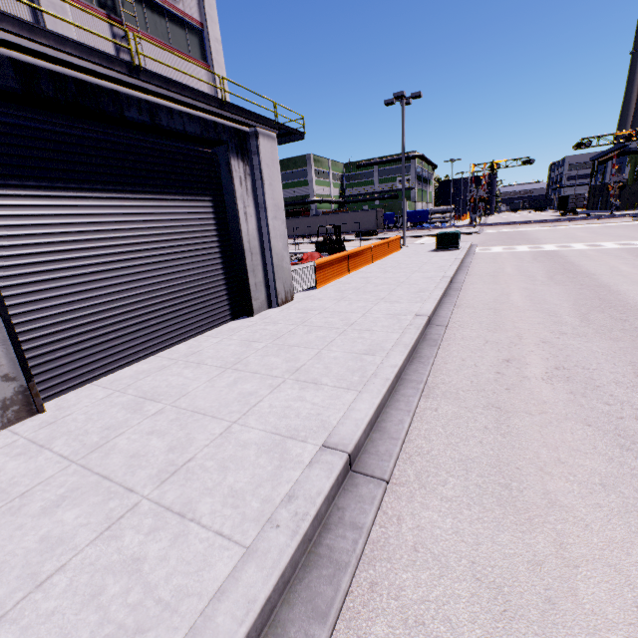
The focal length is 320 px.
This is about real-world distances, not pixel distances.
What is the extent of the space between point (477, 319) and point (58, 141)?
8.93 m

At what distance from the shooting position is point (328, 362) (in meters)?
5.58

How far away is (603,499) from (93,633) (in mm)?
4096

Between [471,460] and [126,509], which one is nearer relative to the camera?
[126,509]

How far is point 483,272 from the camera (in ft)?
44.4

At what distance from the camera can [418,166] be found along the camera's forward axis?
7075 centimetres

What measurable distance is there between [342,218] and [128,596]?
45520mm

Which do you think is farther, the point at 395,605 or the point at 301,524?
the point at 301,524

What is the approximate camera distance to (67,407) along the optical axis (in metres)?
4.84

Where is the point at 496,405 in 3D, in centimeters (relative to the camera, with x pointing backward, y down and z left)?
(-439, 119, -245)

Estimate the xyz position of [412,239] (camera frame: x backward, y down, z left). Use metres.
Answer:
(-34.84, -8.66, -10.18)

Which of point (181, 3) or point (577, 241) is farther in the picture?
point (577, 241)

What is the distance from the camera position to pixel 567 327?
6871 mm

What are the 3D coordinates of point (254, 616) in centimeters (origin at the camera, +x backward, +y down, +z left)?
(-201, 187, 41)

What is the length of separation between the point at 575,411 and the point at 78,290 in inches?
301

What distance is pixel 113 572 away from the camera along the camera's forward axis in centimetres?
236

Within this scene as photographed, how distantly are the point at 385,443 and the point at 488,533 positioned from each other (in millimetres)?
1301

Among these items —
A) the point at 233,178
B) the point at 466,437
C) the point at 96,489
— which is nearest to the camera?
the point at 96,489

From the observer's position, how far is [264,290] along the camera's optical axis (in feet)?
30.7

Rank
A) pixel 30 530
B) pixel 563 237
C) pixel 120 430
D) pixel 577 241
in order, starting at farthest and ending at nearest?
pixel 563 237 > pixel 577 241 > pixel 120 430 > pixel 30 530

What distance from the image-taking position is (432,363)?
18.6ft

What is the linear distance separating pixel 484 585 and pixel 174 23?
22.1m

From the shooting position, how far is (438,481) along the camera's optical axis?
323cm
